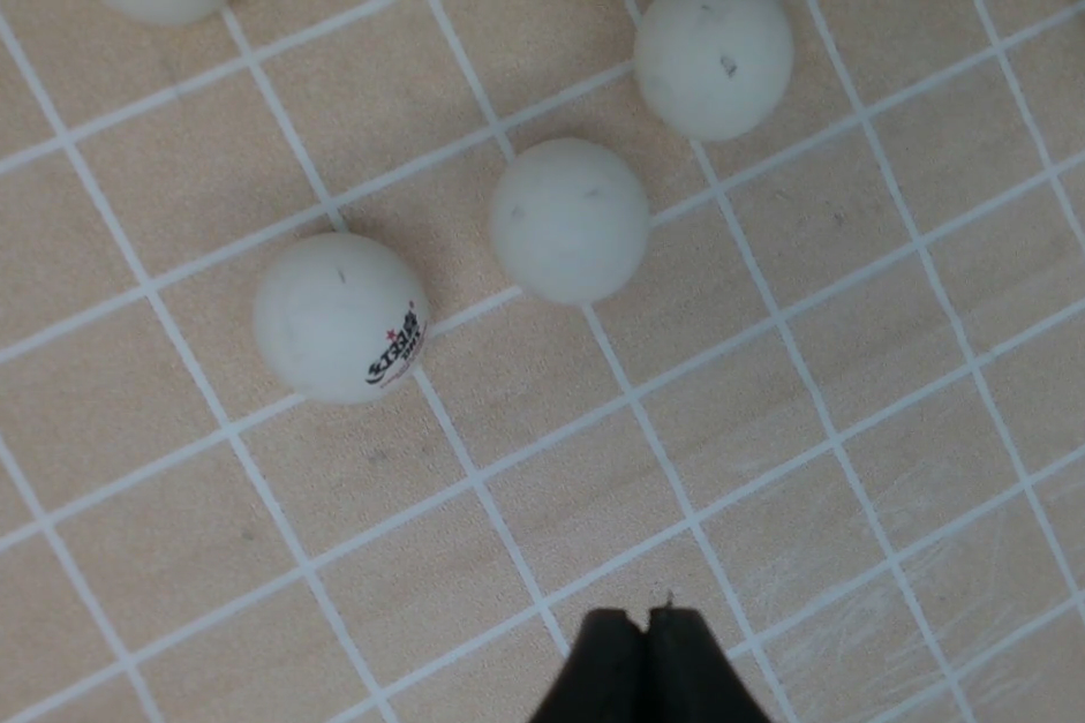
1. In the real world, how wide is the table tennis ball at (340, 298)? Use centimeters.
I'd say 3.7 cm.
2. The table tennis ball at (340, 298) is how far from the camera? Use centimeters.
The depth is 22.9 cm.
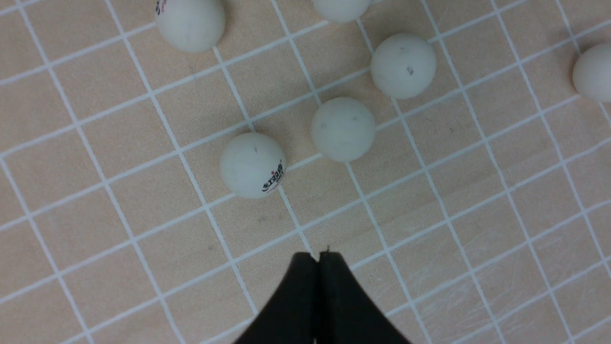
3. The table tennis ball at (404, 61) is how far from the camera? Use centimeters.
The depth is 25.6 cm.
